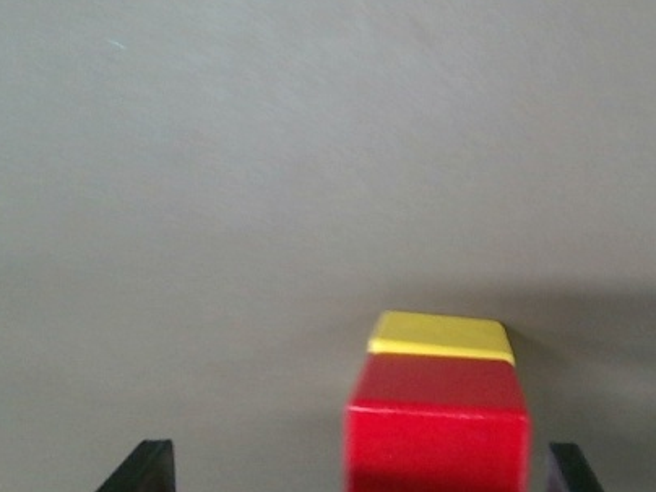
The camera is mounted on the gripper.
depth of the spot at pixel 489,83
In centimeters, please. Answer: 25.0
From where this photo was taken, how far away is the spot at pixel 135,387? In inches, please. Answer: 11.7
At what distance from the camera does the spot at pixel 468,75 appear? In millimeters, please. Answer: 252
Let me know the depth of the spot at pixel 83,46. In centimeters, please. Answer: 28.0
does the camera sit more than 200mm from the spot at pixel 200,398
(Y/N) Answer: Y
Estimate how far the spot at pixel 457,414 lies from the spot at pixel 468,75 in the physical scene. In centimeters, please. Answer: 14.2
